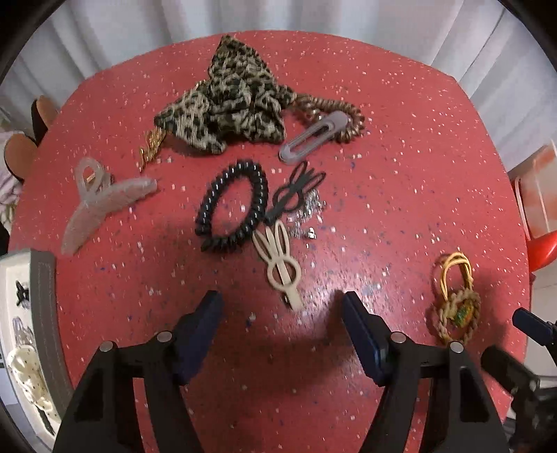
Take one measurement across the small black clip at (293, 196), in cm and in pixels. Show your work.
Real size ≈ 1.9 cm
Edges: (280, 186), (302, 204)
Size in pixels = √((302 - 280)² + (204 - 186)²) = 28 px
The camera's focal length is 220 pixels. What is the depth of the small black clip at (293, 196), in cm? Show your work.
Distance from the camera = focal length · real size / size in pixels = 220 · 1.9 / 28 = 14.9 cm
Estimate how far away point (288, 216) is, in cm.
13.5
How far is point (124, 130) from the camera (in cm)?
15.6
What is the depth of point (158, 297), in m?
0.121
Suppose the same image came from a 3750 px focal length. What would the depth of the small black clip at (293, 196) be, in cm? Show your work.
Distance from the camera = focal length · real size / size in pixels = 3750 · 1.9 / 28 = 254.5 cm
